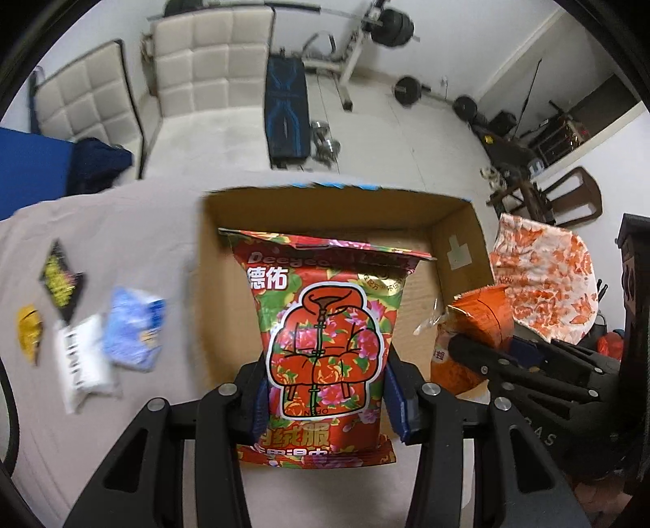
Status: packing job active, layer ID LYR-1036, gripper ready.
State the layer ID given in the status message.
LYR-1036

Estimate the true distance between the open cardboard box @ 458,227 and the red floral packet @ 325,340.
~32.3 centimeters.

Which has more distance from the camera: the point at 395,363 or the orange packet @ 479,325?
The orange packet @ 479,325.

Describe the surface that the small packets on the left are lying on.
A light grey cloth-covered table

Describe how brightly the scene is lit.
Brightly and fairly evenly lit

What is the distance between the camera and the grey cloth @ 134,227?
~27.5 centimeters.

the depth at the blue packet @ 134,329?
~22.2 centimeters.

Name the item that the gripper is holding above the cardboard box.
A red floral packet

